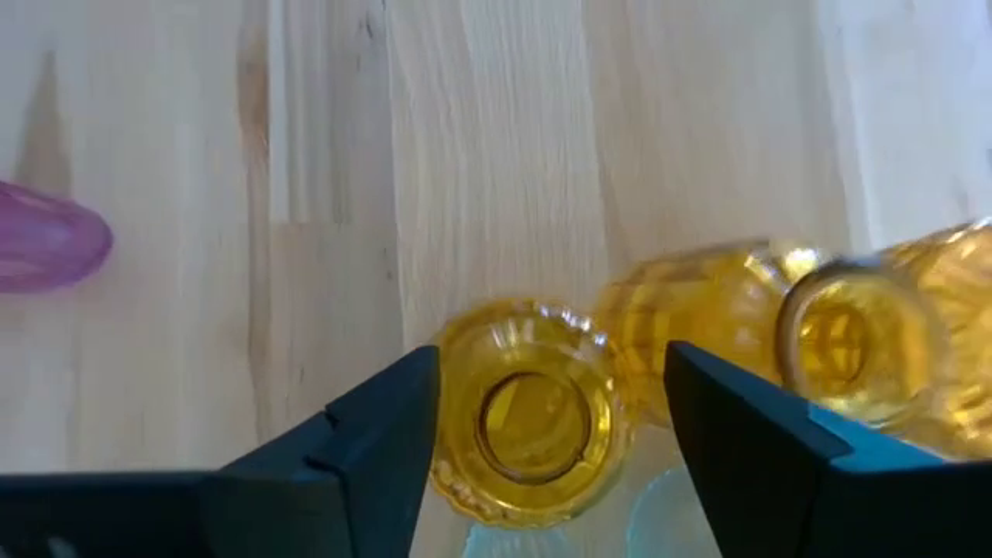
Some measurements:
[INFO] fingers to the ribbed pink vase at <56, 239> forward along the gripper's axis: 11.0 centimetres
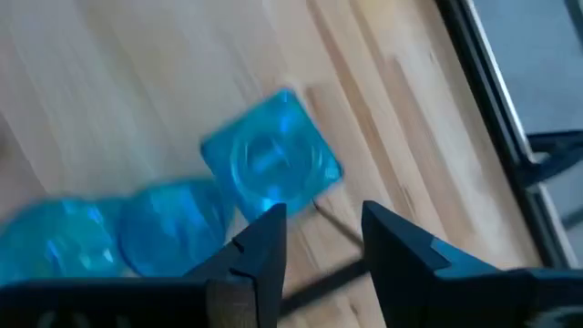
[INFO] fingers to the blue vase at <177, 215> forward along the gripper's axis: 5.5 centimetres
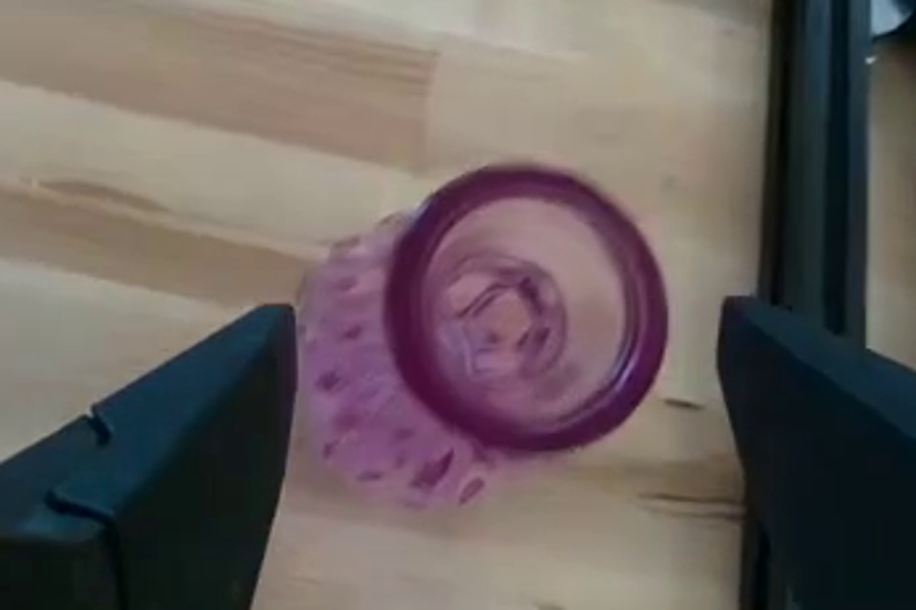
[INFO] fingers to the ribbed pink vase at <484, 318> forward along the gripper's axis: 0.5 centimetres
